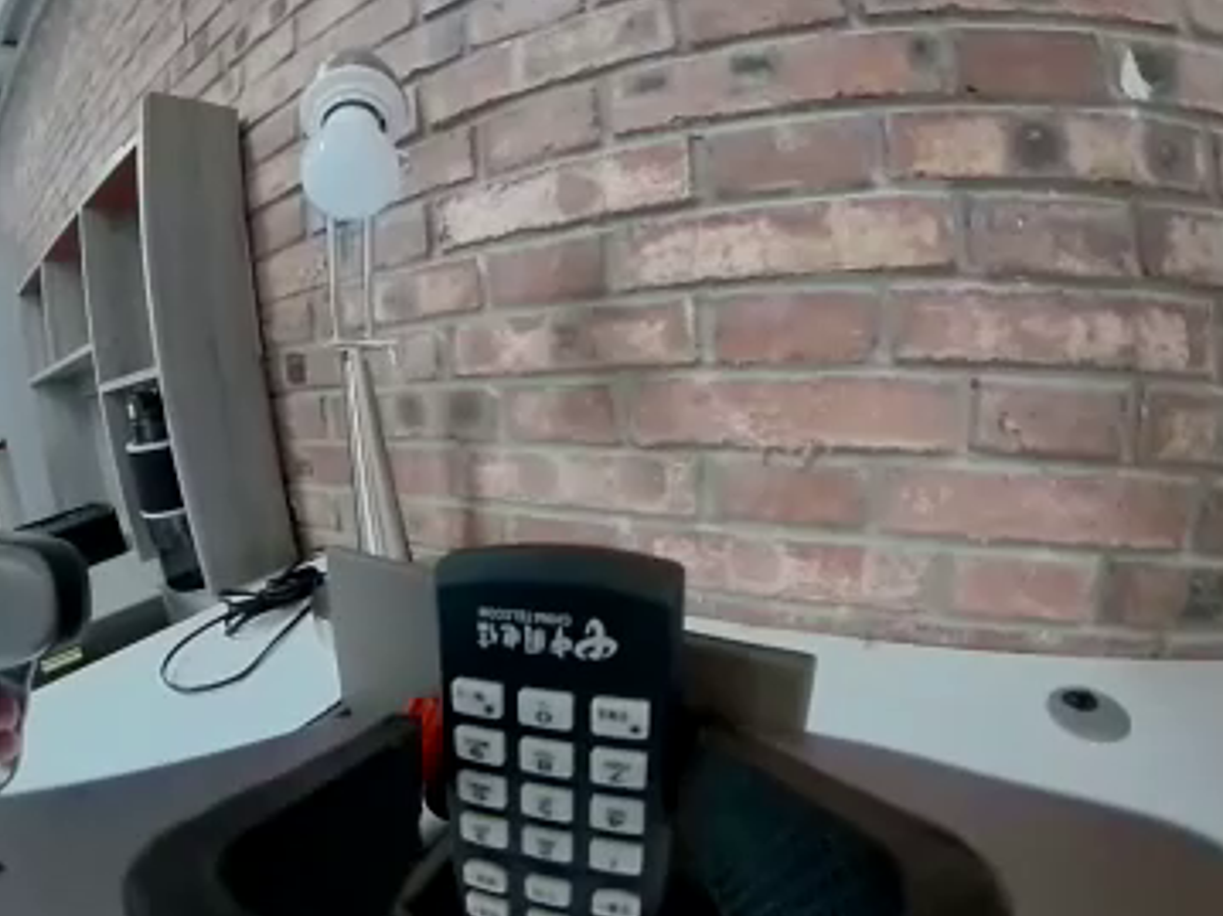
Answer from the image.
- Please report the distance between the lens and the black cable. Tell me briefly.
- It's roughly 489 mm from the lens.
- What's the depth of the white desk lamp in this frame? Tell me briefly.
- Somewhere near 225 mm.
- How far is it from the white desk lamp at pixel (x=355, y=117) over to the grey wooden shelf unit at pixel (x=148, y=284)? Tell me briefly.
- They're about 422 mm apart.
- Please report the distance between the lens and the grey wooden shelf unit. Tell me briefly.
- Roughly 473 mm from the viewpoint.
